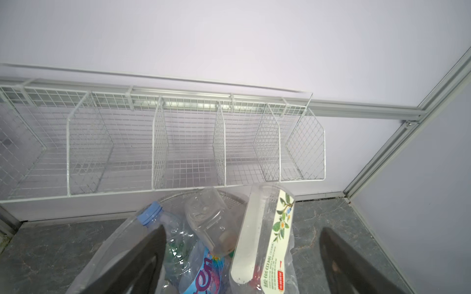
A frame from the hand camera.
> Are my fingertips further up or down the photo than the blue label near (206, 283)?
up
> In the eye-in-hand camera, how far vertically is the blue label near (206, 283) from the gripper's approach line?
191 mm down
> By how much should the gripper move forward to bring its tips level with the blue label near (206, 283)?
about 71 mm
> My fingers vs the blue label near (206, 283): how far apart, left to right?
45 mm to the left
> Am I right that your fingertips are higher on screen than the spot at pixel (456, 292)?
yes
